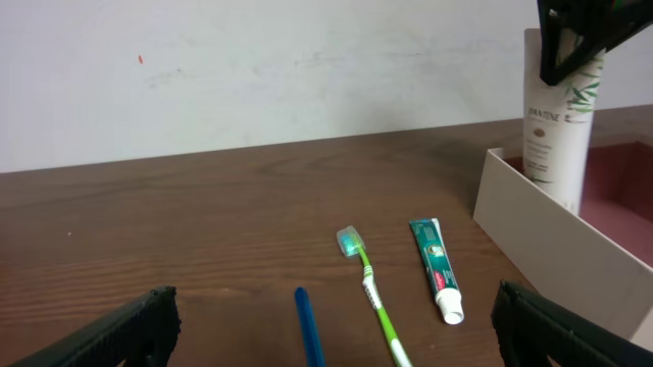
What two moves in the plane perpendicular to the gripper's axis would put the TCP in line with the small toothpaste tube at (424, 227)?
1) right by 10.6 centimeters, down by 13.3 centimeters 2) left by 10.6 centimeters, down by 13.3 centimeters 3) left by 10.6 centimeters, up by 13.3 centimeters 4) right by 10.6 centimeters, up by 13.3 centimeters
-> 1
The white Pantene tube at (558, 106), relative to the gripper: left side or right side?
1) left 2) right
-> 2
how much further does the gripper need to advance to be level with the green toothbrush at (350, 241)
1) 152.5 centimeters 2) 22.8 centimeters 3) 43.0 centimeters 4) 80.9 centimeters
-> 2
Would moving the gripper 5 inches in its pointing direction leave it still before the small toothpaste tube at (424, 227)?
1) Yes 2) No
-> 1
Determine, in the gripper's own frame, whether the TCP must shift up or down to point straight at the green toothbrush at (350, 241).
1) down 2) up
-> 1
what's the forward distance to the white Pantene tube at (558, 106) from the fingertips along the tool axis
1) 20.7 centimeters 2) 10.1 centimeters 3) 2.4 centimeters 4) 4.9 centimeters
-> 1
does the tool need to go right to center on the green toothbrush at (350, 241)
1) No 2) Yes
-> 2
